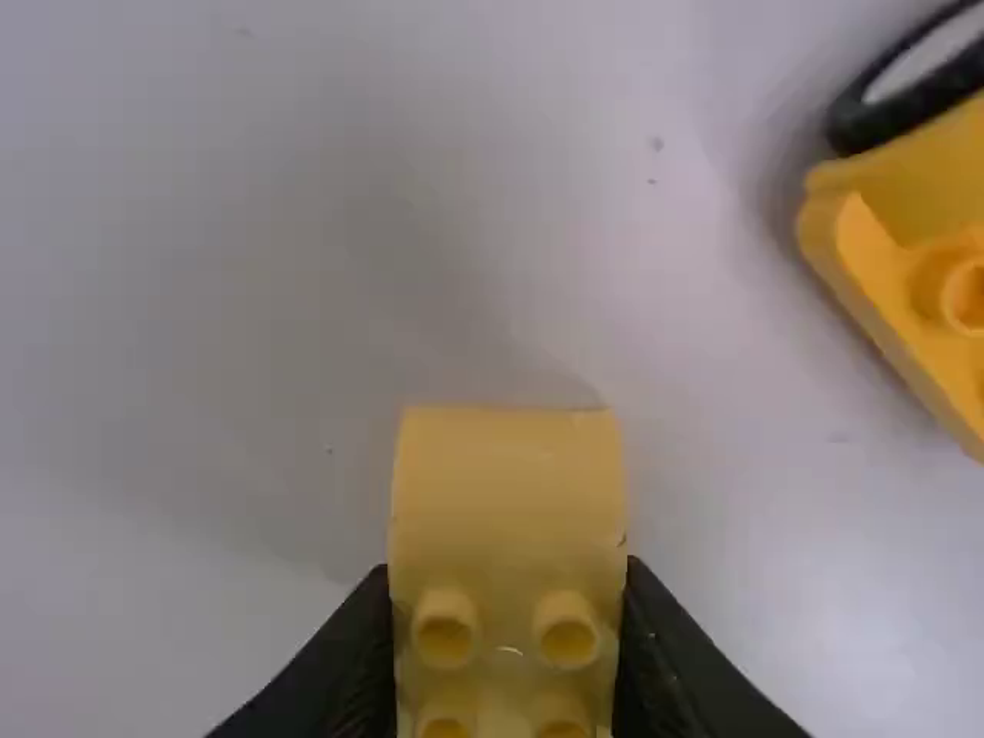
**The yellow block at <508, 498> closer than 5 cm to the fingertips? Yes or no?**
yes

